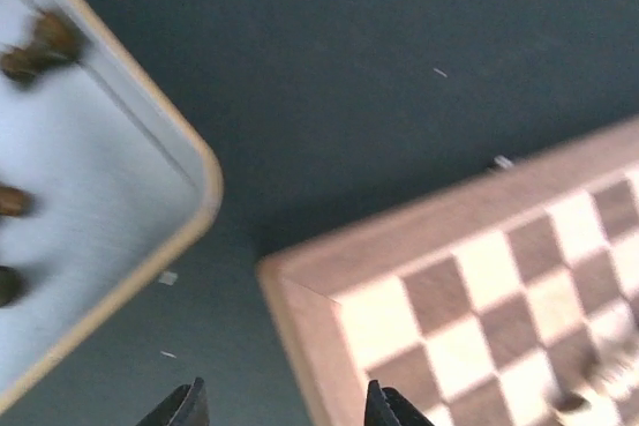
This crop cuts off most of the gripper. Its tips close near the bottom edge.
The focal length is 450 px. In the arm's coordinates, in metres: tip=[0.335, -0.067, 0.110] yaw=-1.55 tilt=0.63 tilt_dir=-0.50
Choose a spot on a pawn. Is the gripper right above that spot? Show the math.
Pawn: at (54, 45)
Where the gripper would land: (208, 352)
Offset right in the image ≈ -0.064 m
Offset up in the image ≈ 0.116 m
Image right, in the arm's axes = (cos(yaw), sin(yaw)) = (cos(-1.55), sin(-1.55)) = (0.021, -1.000)
Image up, in the arm's axes = (-sin(yaw), cos(yaw)) = (1.000, 0.021)
Move = offset right × image right + offset up × image up = -0.064 × (0.021, -1.000) + 0.116 × (1.000, 0.021) = (0.115, 0.066) m
Goal = tip + move = (0.335, -0.067) + (0.115, 0.066) = (0.450, -0.001) m
Length of the move = √(0.115² + 0.066²) = 0.133 m
Lined up (within 0.02 m)? 0.133 ≥ 0.02, so no
